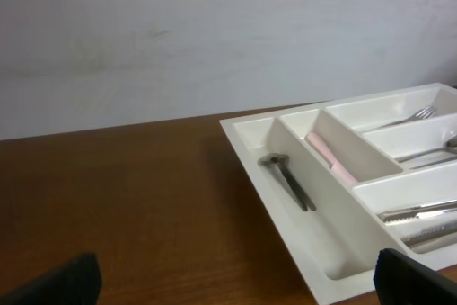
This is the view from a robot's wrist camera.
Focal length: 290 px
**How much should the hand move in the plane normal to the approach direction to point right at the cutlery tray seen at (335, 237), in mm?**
Move the gripper 104 millimeters right and 139 millimeters down.

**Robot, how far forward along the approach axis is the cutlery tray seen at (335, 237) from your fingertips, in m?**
Around 0.177 meters forward.

